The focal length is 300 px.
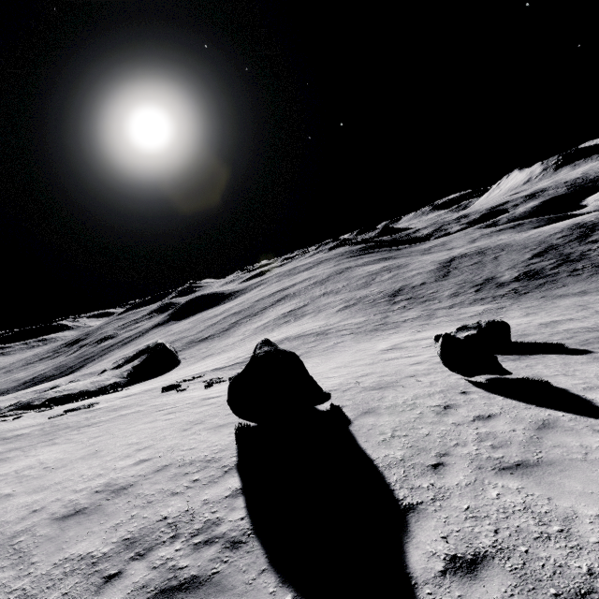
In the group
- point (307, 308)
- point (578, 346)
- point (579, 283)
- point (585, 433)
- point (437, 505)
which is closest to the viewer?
point (437, 505)

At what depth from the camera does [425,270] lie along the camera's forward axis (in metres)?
53.5

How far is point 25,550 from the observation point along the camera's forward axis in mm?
5848

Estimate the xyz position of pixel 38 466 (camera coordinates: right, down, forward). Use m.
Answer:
(-8.72, 5.59, 10.02)

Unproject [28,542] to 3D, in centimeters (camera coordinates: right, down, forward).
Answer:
(-550, 493, 608)

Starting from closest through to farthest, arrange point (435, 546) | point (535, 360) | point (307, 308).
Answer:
point (435, 546) < point (535, 360) < point (307, 308)

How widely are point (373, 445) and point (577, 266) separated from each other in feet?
129

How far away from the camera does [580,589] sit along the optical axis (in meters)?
3.31

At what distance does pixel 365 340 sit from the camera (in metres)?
24.7

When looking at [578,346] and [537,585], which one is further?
[578,346]

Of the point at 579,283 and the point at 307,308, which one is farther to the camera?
the point at 307,308

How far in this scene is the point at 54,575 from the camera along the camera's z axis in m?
5.09

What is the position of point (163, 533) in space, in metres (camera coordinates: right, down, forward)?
(-2.51, 4.31, 5.52)

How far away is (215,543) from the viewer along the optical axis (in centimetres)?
502

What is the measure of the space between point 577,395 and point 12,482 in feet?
53.7

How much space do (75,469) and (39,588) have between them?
196 inches

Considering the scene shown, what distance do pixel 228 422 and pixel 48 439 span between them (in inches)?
381

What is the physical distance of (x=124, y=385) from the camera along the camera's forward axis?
4081 centimetres

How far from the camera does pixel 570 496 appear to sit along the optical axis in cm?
452

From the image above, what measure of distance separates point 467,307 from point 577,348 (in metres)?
18.6

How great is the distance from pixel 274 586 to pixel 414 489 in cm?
270

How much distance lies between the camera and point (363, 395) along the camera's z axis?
1055 cm

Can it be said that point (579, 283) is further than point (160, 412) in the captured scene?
Yes
